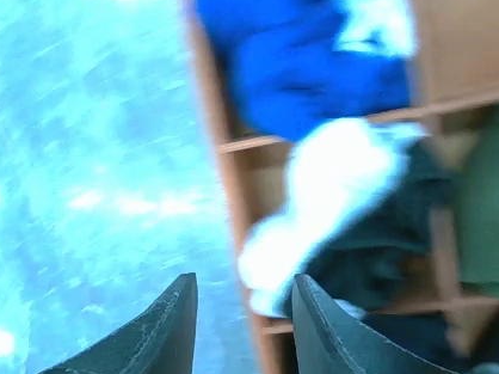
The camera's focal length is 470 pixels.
lateral correction for the blue garment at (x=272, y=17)	Right.
the blue garment offset from the jaw tips along pointing direction	9.9 centimetres.
